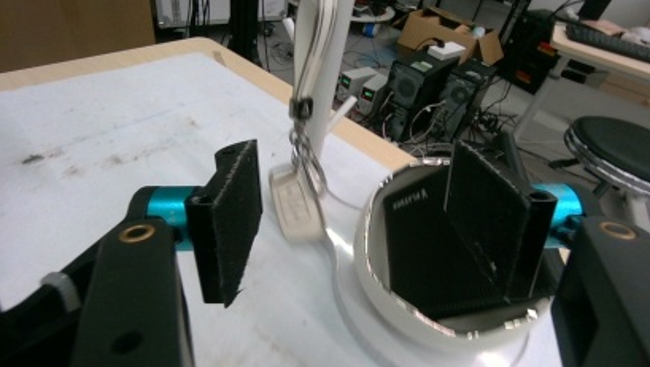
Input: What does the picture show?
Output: A gripper's two black jaws are open above a white-topped table, near a white stand with a round holder and a hanging tag, in a cluttered workspace.
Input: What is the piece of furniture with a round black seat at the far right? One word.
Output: Stool
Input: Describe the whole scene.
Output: Two black gripper jaws with bright blue fittings reach over a table with a white surface, where a white stand with a round, open holder and a hanging keychain-like tag sits. Behind the table, the floor is cluttered with black electronic equipment, tangled cables and an open cardboard box. A black-seated stool and part of another desk are on the right.
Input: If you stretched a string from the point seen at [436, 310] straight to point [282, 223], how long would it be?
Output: Estimated: 0.153 m.
